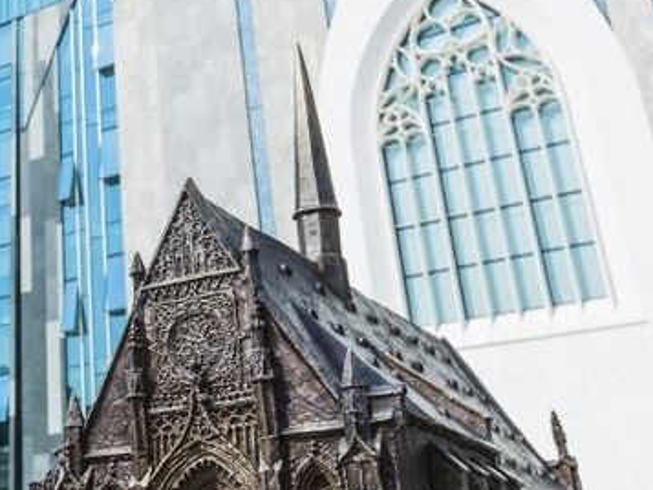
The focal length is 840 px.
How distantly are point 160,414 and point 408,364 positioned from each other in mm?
1930

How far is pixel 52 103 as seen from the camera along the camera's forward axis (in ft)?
112

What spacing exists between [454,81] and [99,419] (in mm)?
24139

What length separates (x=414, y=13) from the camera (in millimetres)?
27516

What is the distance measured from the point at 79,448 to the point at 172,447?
42 cm

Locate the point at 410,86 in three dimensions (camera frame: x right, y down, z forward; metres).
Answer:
(2.00, -4.45, 26.95)

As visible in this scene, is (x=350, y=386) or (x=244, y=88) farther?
(x=244, y=88)

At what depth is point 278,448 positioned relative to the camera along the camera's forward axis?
10.8ft

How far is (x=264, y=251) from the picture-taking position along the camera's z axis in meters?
4.16

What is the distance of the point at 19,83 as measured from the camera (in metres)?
35.0

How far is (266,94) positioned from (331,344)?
24371mm

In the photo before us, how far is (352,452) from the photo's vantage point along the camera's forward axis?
10.2ft

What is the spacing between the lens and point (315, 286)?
4798mm

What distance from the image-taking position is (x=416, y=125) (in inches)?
1044

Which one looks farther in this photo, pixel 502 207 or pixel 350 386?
pixel 502 207

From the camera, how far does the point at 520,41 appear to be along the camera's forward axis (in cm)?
2693

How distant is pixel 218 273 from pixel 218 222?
0.32 meters

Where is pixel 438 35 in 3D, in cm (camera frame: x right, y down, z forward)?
(272, -590, 2737)

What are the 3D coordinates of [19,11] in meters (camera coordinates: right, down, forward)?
(-13.41, -10.53, 36.37)

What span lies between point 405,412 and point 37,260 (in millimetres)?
30791
